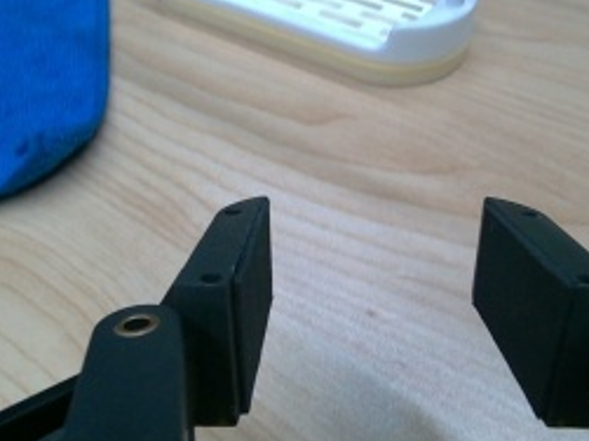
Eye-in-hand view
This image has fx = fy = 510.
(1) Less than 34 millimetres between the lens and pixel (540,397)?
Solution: no
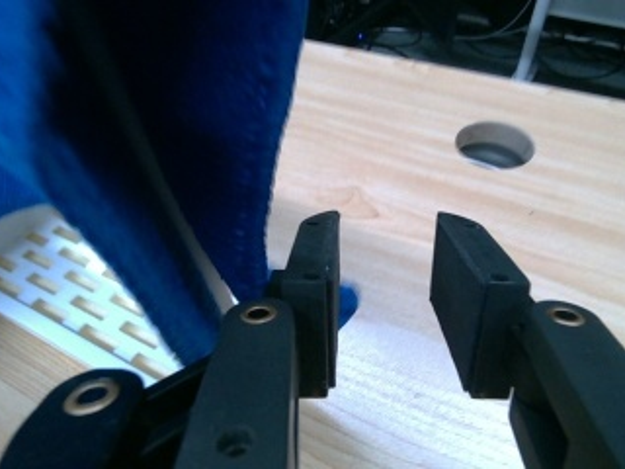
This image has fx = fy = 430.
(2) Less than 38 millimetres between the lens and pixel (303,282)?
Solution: no
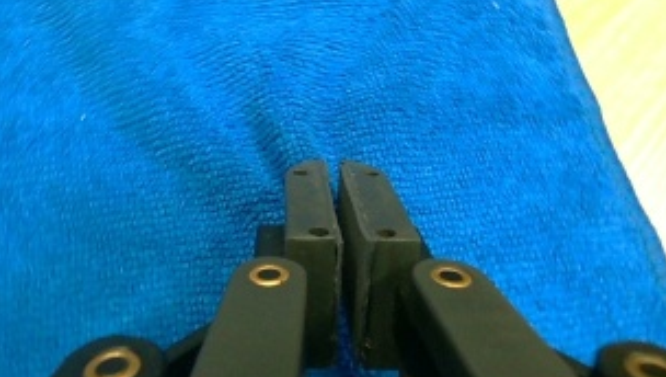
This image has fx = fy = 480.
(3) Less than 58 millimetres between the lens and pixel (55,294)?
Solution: no
